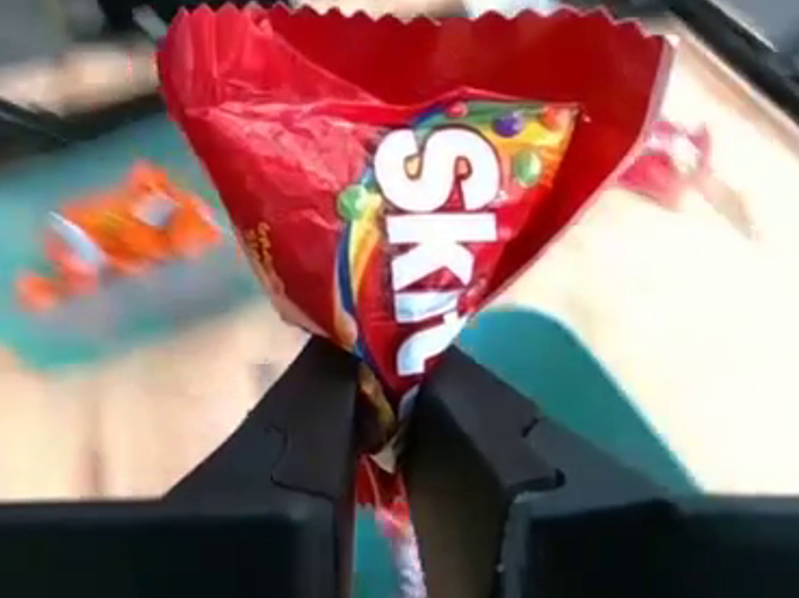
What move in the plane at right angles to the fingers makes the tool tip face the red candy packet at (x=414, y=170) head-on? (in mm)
right by 2, up by 31
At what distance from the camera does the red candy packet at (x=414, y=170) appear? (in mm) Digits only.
92
